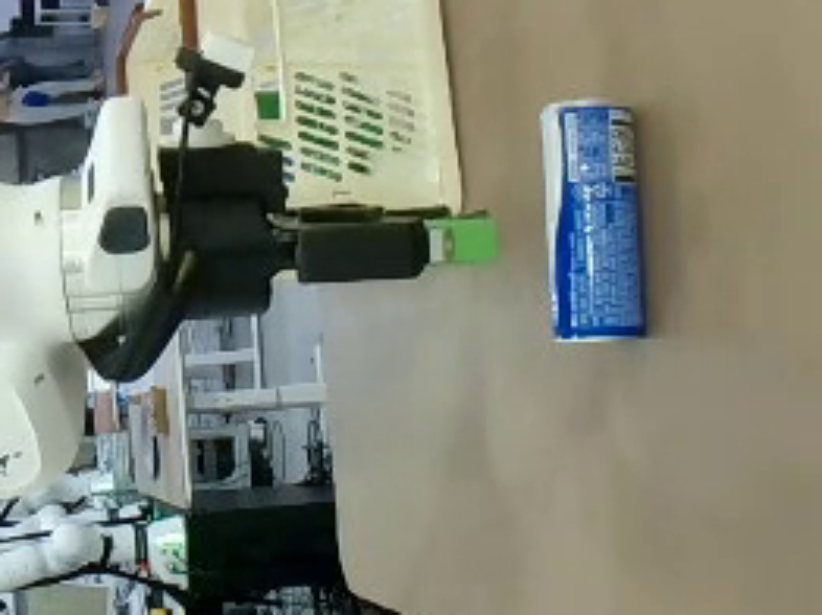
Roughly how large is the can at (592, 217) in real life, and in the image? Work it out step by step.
True span ≈ 13.1 cm
Opposite edges: (586, 100), (600, 338)
Span in the image = √((600 − 586)² + (338 − 100)²) = 238 px
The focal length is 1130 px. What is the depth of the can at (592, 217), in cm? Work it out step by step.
Depth = focal length × true span ÷ span in the image = 1130 × 13.1 ÷ 238 = 62.2 cm
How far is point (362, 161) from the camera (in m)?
0.81
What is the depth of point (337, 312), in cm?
114.9
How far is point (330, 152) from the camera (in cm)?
80.6
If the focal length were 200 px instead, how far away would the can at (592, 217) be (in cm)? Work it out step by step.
Depth = focal length × true span ÷ span in the image = 200 × 13.1 ÷ 238 = 11.0 cm
